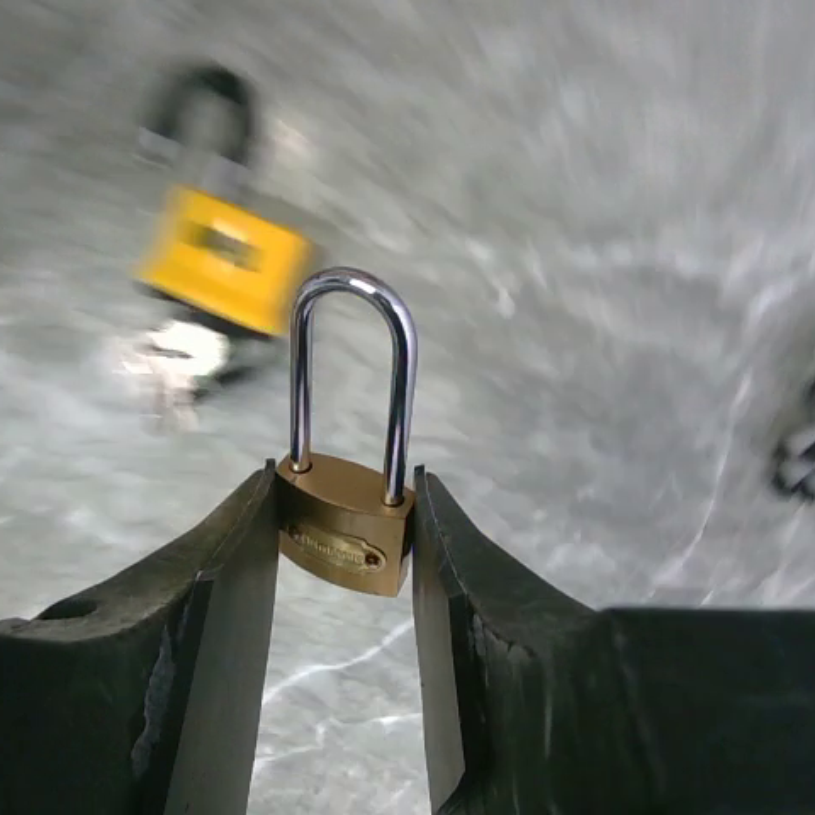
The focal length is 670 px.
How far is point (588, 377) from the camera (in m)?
0.240
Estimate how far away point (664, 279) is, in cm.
23.1
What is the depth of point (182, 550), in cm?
9.6
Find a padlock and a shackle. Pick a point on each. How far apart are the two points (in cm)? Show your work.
Padlock: at (230, 264), depth ~ 21.2 cm
Shackle: at (340, 279), depth ~ 11.7 cm
Offset in the image plane ~ 4.5 cm
Depth offset = 21.2 - 11.7 = 9.5 cm
Distance = sqrt(offset in the image plane**2 + depth offset**2) = sqrt(4.5**2 + 9.5**2) = 10.5 cm
